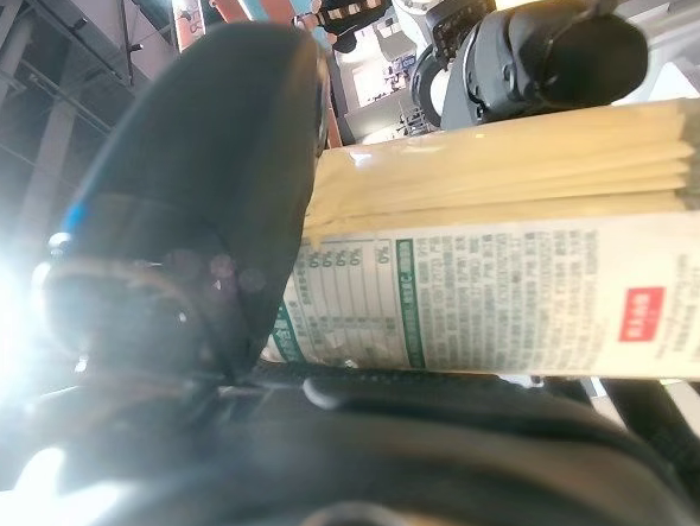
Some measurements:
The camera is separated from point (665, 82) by 14 inches.
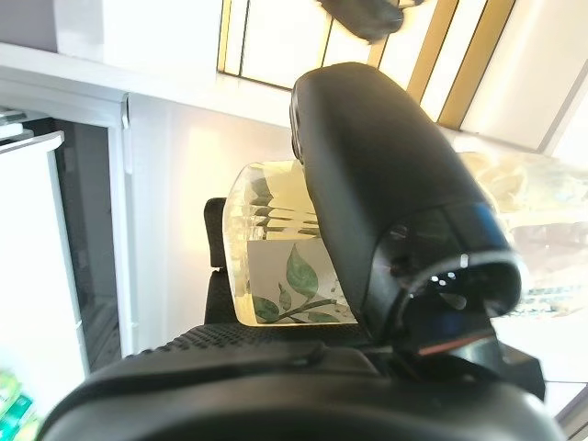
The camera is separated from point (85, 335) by 21 inches.
